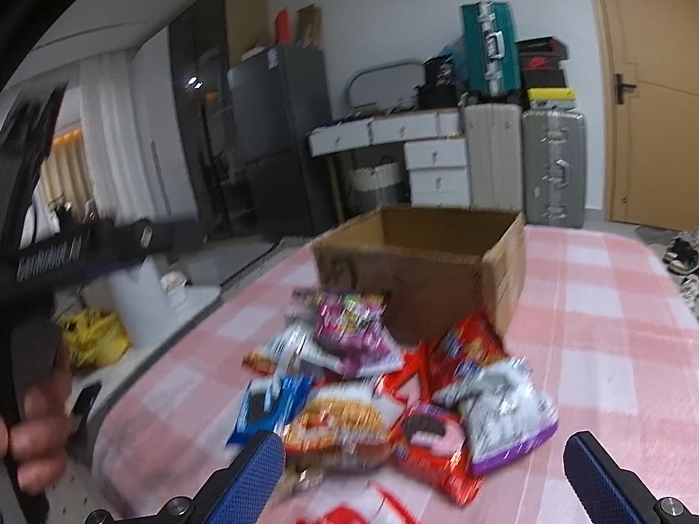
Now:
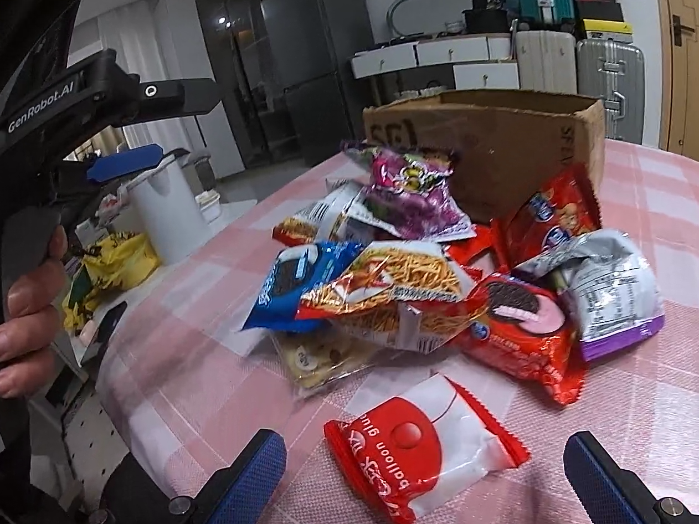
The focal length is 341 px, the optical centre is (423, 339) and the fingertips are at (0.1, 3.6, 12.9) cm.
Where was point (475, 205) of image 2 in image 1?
[406, 330]
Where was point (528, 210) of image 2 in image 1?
[444, 345]
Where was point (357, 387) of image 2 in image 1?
[317, 492]
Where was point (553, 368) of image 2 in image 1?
[453, 480]
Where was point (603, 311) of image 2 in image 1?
[489, 438]
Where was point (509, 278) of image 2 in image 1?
[425, 408]
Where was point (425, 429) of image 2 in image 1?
out of view
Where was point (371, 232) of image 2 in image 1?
[320, 368]
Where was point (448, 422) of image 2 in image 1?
[378, 521]
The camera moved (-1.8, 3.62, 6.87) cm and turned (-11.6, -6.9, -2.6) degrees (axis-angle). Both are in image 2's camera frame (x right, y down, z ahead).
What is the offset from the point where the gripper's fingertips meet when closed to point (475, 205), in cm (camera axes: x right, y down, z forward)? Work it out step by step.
In image 1: (406, 330)
Lens distortion: too large to triangulate
Depth by eye ≈ 27.7 cm
Right of the camera ≈ 4.5 cm
Down from the camera ≈ -11.7 cm
From the fingertips = (right, down, depth) - fingertips = (4.5, -11.7, 27.7) - (0.1, 3.6, 12.9) = (4.4, -15.3, 14.8) cm
Between the fingers? no
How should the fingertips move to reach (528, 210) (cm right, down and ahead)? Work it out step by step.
In image 1: (444, 345)
Lens distortion: too large to triangulate
Depth by eye ≈ 21.1 cm
Right of the camera ≈ 7.1 cm
Down from the camera ≈ -8.7 cm
From the fingertips = (right, down, depth) - fingertips = (7.1, -8.7, 21.1) - (0.1, 3.6, 12.9) = (7.0, -12.3, 8.2) cm
Between the fingers? no
